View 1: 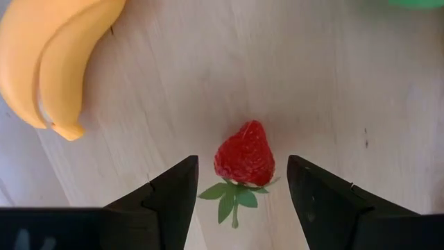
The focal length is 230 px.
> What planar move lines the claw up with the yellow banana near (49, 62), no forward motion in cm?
left 8.8 / up 4.9
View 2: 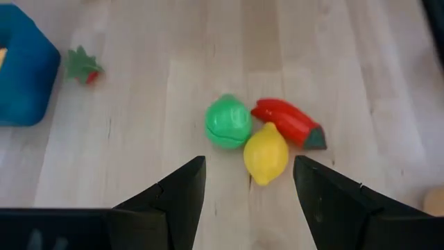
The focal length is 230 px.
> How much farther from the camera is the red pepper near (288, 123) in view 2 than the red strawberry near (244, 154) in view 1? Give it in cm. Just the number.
12.5
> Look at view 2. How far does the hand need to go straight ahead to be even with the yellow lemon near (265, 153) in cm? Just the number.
8.3
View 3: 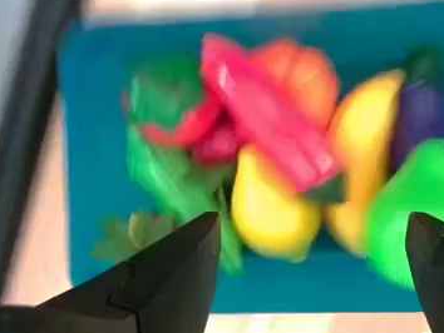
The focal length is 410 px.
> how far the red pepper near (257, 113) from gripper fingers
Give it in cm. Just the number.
7.0
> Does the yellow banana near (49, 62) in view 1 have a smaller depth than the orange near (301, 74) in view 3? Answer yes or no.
yes
